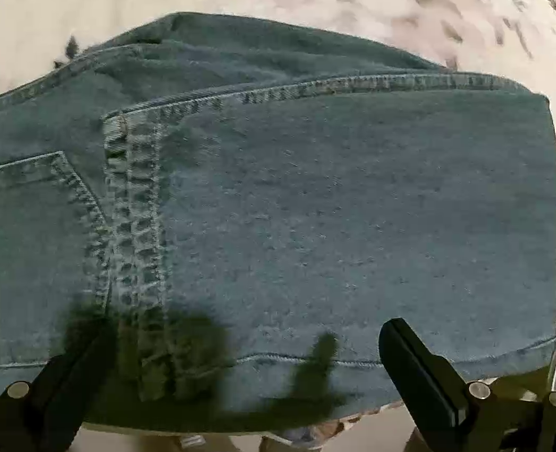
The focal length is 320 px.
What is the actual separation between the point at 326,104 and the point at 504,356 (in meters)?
0.200

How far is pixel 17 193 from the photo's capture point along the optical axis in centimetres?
16.0

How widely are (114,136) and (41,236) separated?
77mm

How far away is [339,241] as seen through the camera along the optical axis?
6.84 inches

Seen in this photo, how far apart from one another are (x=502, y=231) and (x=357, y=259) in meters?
0.107

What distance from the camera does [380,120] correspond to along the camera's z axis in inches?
6.91

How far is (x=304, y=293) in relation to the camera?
170mm

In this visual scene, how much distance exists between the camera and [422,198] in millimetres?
177

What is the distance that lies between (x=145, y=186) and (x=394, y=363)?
15.0cm

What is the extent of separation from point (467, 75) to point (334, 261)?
0.154 metres

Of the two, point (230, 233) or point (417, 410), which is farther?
point (230, 233)

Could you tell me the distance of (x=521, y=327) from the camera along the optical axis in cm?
17.1

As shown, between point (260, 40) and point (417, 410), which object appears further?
point (260, 40)

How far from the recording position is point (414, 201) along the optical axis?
0.177 meters

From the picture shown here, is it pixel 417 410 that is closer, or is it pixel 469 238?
pixel 417 410

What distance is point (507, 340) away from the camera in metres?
0.170

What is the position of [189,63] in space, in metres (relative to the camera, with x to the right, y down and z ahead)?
(-0.052, -0.098, 0.174)

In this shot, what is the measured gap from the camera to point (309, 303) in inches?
6.69

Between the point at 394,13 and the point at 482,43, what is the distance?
8.5cm

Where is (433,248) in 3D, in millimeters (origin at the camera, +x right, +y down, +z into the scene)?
(92, 13, 176)

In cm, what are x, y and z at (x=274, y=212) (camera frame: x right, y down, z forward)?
(-0.2, -0.7, 17.4)
